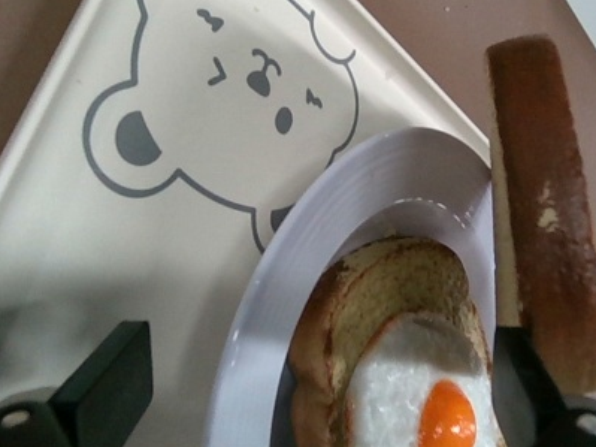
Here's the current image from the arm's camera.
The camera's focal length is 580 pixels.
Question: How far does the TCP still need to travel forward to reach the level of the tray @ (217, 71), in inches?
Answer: About 1.8 inches along the axis.

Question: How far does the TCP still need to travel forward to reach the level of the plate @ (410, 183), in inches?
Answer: About 3.1 inches along the axis.

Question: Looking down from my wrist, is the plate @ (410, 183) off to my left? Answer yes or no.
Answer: No

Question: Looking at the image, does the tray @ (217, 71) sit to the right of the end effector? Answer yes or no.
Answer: No

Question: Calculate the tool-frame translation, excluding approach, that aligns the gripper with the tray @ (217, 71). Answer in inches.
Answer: To line the gripper up with the tray @ (217, 71) in its own frame, it should move 1.6 inches to the left and 3.2 inches up.

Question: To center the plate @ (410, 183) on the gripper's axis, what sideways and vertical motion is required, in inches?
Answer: You'd move 1.2 inches to the right and 1.5 inches up.

